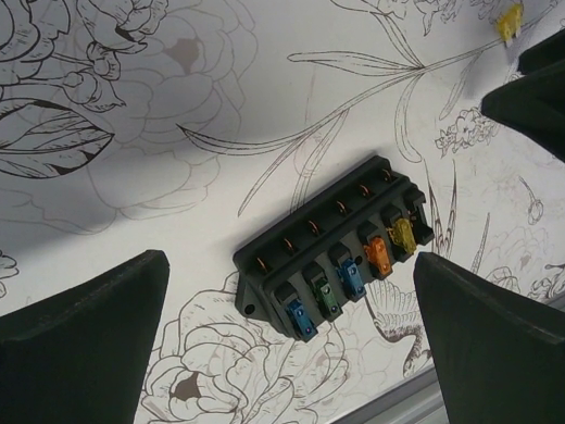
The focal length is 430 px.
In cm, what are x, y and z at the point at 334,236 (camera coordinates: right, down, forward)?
(2.4, 1.1, 19.4)

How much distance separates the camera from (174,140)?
0.555 feet

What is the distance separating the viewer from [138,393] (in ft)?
0.414

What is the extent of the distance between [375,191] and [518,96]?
0.291ft

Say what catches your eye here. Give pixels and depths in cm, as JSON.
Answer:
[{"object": "fuse box", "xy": [331, 256], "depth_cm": 19.0}]

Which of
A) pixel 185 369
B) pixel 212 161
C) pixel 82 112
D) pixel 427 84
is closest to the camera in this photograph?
pixel 82 112

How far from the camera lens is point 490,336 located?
3.63 inches

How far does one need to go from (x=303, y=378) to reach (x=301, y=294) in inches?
3.32

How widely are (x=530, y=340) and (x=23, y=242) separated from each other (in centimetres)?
15.9

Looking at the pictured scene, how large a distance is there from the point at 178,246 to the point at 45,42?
8.9 centimetres

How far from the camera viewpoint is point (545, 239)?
34.3 centimetres

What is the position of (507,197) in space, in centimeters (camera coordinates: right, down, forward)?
(16.0, -1.0, 29.6)

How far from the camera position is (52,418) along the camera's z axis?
0.082 m

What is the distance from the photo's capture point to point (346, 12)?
189mm

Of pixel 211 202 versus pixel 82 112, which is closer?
pixel 82 112

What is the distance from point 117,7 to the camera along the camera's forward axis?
0.146m

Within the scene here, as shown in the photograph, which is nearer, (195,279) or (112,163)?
(112,163)

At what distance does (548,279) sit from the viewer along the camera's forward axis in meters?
0.366
